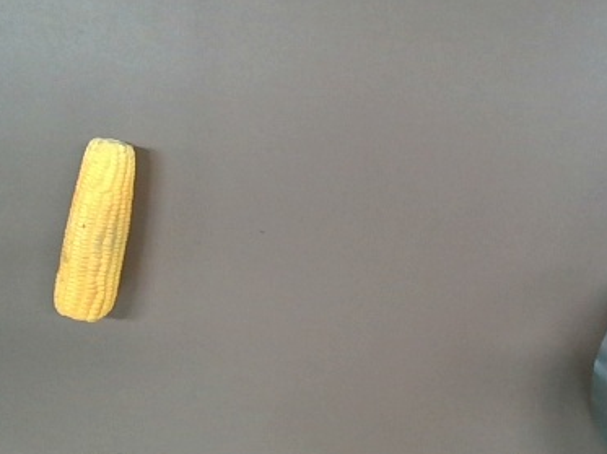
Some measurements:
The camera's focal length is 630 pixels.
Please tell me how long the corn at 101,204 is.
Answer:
Measured along its longest side, the corn at 101,204 is about 0.149 meters.
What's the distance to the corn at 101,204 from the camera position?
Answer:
The depth of the corn at 101,204 is 0.502 meters.
